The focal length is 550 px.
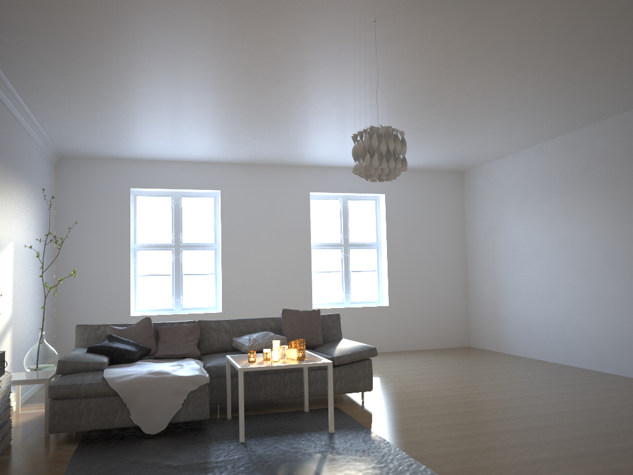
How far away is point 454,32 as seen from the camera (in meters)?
3.81

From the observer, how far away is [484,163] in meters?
8.23

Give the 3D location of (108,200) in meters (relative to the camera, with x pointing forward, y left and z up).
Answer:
(7.30, 2.77, 0.61)

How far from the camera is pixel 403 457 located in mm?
3323

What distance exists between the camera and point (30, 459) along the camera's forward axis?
348 centimetres

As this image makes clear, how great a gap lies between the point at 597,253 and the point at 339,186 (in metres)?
3.63

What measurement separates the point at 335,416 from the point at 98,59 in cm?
330

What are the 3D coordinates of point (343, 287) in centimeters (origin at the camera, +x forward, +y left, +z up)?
(838, -41, -63)

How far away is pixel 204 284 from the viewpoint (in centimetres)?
782

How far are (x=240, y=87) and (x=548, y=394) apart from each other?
390 cm

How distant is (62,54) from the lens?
402 cm

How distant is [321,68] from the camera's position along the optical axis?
4.40 meters

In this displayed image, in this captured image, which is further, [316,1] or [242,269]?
[242,269]

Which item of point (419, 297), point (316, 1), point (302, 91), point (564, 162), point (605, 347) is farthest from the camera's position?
point (419, 297)

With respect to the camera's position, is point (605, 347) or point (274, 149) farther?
point (274, 149)

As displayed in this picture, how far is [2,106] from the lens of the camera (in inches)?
185

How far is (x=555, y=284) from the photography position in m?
6.81

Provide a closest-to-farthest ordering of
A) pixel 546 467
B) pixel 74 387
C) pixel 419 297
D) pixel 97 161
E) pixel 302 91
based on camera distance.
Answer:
1. pixel 546 467
2. pixel 74 387
3. pixel 302 91
4. pixel 97 161
5. pixel 419 297

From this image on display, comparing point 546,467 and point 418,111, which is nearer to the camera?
point 546,467

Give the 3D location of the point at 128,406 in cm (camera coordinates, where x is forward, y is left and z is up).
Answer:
(386, 133, -113)

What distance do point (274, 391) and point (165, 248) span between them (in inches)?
146

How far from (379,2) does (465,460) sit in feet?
9.25

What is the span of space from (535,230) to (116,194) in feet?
18.3
